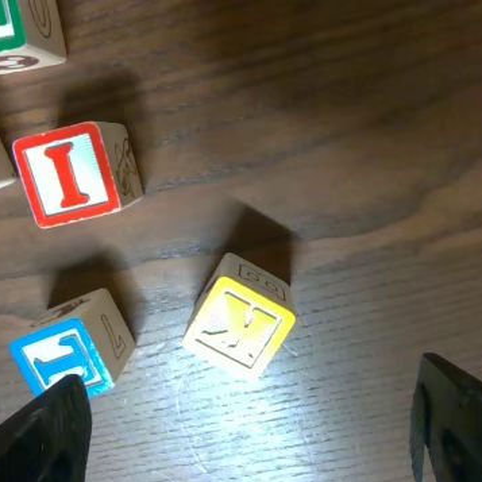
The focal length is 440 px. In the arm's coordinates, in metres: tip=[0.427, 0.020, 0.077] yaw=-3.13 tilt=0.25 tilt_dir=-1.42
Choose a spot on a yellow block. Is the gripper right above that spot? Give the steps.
Yellow block: pixel (241, 324)
Going straight down, the gripper lands at: (245, 313)
Error right in the picture: about -0.001 m
Error up in the picture: about -0.004 m
Picture right, in the arm's axes = (cos(yaw), sin(yaw)) = (cos(-3.13), sin(-3.13)) = (-1.000, -0.012)
Picture up, in the arm's axes = (-sin(yaw), cos(yaw)) = (0.012, -1.000)
Move = error right * picture right + error up * picture up = -0.001 * (-1.000, -0.012) + (-0.004) * (0.012, -1.000) = (0.001, 0.004) m
New position = tip + move = (0.427, 0.020) + (0.001, 0.004) = (0.428, 0.024) m
Distance to move = sqrt(0.001^2 + 0.004^2) = 0.004 m
Lined up (within 0.02 m)? 0.004 < 0.02, so yes
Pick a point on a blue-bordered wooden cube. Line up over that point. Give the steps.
Blue-bordered wooden cube: pixel (78, 343)
Going straight down, the gripper lands at: (245, 313)
Error right in the picture: about -0.059 m
Error up in the picture: about -0.012 m
Picture right, in the arm's axes = (cos(yaw), sin(yaw)) = (cos(-3.13), sin(-3.13)) = (-1.000, -0.012)
Picture up, in the arm's axes = (-sin(yaw), cos(yaw)) = (0.012, -1.000)
Move = error right * picture right + error up * picture up = -0.059 * (-1.000, -0.012) + (-0.012) * (0.012, -1.000) = (0.059, 0.013) m
New position = tip + move = (0.427, 0.020) + (0.059, 0.013) = (0.486, 0.033) m
Distance to move = sqrt(0.059^2 + 0.013^2) = 0.060 m
Already lined up (within 0.02 m)? 0.060 >= 0.02, so no
